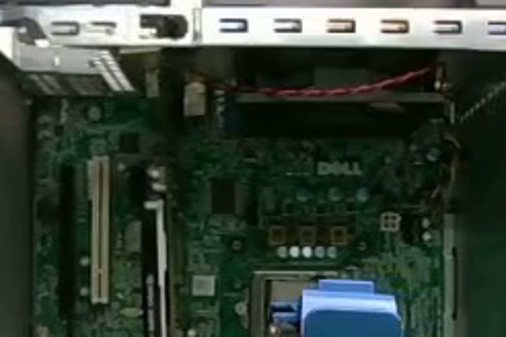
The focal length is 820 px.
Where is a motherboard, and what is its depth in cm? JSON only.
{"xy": [192, 202], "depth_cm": 48.4}
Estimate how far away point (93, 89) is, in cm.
45.2
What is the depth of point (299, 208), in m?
0.49
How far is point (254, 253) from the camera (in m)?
0.48
